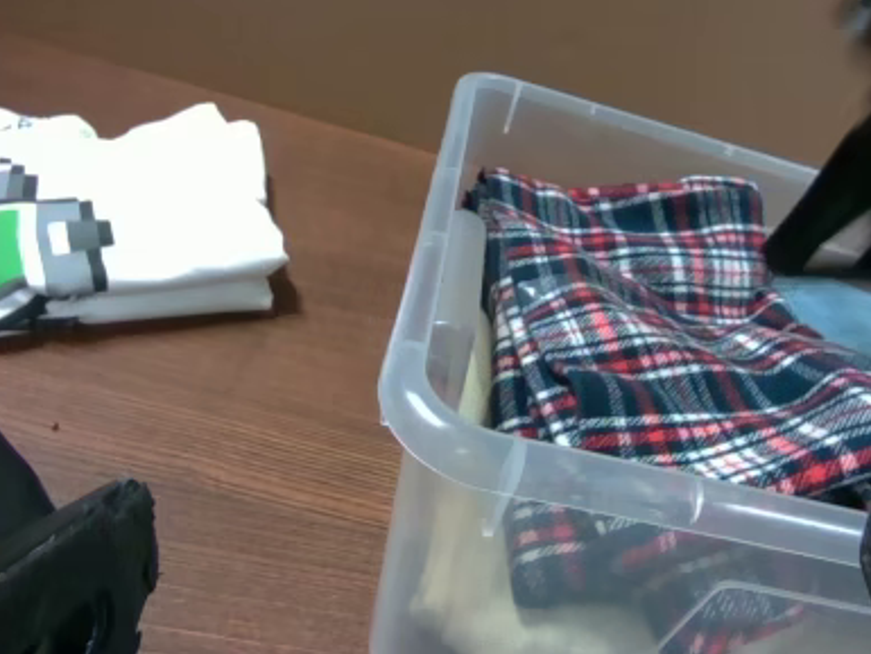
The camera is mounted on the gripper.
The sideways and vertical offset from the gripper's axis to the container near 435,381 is 18 mm to the left and 33 mm down.
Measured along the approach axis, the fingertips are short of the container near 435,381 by 76 mm.
